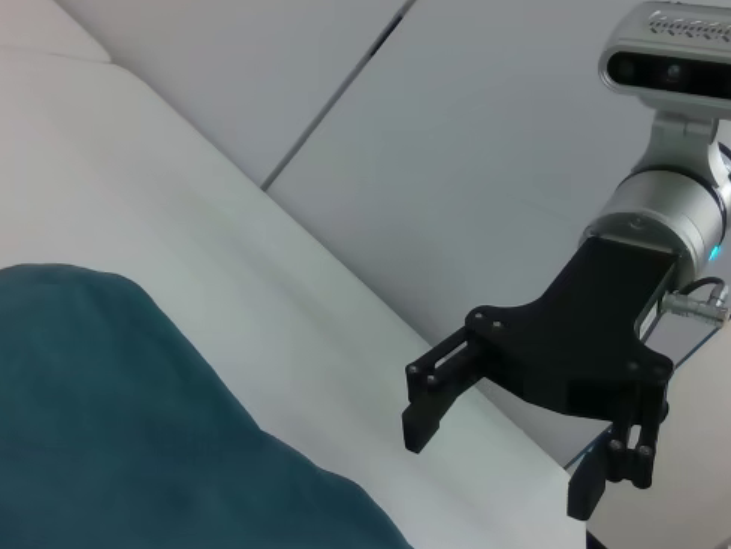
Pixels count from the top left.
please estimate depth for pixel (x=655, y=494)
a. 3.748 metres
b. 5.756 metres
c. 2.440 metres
c

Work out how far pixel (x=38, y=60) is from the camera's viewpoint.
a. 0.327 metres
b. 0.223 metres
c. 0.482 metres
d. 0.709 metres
d

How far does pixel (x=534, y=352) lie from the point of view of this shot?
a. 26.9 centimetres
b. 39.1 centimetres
b

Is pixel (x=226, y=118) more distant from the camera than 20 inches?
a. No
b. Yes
b

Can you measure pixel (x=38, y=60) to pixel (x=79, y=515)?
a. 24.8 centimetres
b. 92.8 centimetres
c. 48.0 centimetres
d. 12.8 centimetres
c

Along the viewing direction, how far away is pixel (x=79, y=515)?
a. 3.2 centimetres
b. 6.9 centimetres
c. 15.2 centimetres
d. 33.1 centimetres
d

